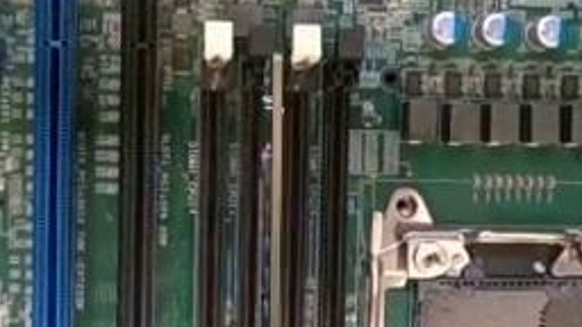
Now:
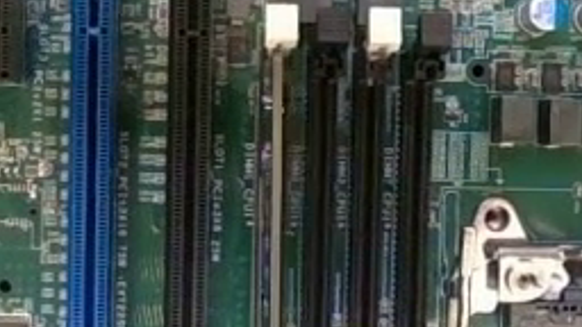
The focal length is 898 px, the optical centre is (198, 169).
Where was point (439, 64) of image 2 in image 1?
[354, 73]
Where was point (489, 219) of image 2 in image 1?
[400, 206]
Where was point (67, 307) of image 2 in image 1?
[32, 286]
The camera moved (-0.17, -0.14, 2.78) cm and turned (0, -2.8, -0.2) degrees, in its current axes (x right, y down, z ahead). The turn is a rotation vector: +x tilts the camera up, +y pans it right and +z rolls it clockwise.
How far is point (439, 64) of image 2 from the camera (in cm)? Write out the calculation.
In image 1: (354, 73)
Lens distortion: small
With the camera's turn undone = (354, 73) rotated by (0, 2.8, 0.2) degrees = (400, 73)
Parallax in x = 400 - 439 = -39 px
Pixels from centre = 400 - 198 = 202 px
Depth = (focal length × move right - pixels from centre × move ahead) / parallax = (898 × (-0.17) - 202 × 2.78) / (-39) = (-152.66 - 561.56) / (-39) = -714.22 / (-39) = 18.3 cm
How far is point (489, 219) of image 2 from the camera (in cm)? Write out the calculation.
In image 1: (400, 206)
Lens distortion: small
With the camera's turn undone = (400, 206) rotated by (0, 2.8, 0.2) degrees = (447, 207)
Parallax in x = 447 - 489 = -42 px
Pixels from centre = 447 - 198 = 249 px
Depth = (focal length × move right - pixels from centre × move ahead) / parallax = (898 × (-0.17) - 249 × 2.78) / (-42) = (-152.66 - 692.22) / (-42) = -844.88 / (-42) = 20.1 cm
